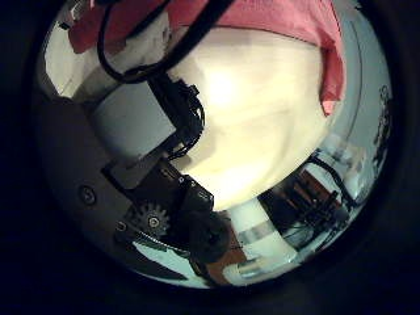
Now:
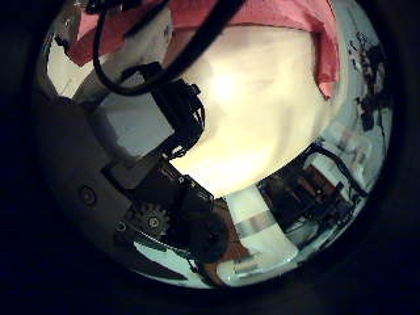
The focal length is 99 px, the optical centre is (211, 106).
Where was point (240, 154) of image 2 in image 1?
[244, 166]
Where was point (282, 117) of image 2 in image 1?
[285, 130]
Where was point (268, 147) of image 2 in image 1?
[269, 158]
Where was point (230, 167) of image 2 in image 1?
[233, 178]
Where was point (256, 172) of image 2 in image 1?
[256, 180]
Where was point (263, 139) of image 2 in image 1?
[265, 152]
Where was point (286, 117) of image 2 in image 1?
[288, 130]
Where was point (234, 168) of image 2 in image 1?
[237, 179]
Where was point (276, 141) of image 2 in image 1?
[277, 151]
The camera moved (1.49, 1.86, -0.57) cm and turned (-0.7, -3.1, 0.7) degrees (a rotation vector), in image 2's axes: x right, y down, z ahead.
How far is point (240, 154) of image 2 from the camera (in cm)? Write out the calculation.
Same point in image 1: (244, 166)
Lens distortion: too large to triangulate
Estimated depth ≈ 13.8 cm
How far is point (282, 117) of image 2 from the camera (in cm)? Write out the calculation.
Same point in image 1: (285, 130)
Lens distortion: too large to triangulate
Estimated depth ≈ 13.4 cm
